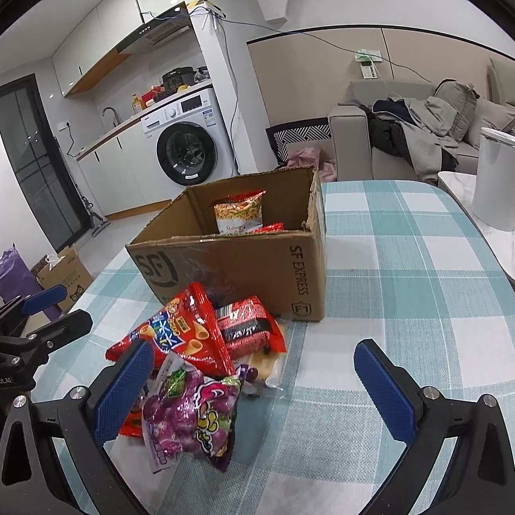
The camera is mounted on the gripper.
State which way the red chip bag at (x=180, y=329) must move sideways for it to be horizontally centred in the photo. Right
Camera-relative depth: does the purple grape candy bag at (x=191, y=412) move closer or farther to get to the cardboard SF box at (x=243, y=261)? Farther
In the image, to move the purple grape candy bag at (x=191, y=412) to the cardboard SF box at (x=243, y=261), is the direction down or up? Up
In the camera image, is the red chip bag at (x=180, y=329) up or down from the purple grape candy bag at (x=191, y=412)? Up
